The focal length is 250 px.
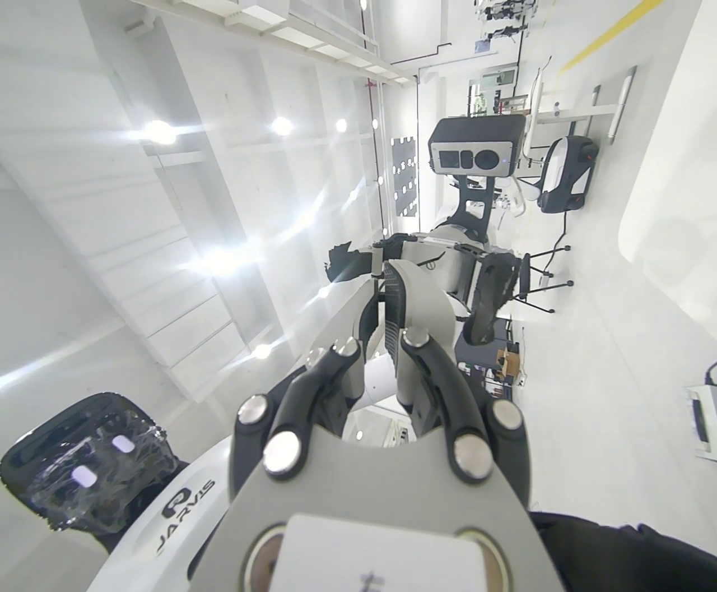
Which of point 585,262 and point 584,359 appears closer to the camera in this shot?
point 584,359

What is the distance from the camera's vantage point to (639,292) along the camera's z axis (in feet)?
4.723

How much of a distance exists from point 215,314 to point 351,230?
3.710m

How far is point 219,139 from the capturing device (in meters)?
4.111

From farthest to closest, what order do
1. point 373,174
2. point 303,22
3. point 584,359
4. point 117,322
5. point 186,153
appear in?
point 373,174 → point 303,22 → point 186,153 → point 117,322 → point 584,359

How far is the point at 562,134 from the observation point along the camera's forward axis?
270.1 cm

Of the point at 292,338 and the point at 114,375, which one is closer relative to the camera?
the point at 114,375

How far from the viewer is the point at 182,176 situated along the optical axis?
390.6cm

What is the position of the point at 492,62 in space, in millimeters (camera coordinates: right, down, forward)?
(2470, -4694, 5473)

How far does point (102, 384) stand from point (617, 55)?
6.731 m

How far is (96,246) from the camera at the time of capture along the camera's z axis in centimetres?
323.2

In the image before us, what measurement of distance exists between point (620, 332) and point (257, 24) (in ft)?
21.770

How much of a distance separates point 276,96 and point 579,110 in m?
4.914

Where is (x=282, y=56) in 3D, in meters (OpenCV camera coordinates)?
(-1.852, -4.188, 4.746)

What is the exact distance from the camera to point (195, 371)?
13.617 feet

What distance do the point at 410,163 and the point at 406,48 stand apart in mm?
2514

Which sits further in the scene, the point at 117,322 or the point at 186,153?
the point at 186,153

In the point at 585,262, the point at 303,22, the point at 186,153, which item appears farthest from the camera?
the point at 303,22

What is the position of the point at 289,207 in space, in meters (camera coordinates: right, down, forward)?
(-1.875, -1.426, 5.143)

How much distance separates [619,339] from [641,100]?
5.179ft

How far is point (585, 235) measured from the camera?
2255 millimetres

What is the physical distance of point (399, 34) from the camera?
5.883m

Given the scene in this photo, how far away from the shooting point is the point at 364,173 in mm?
6829
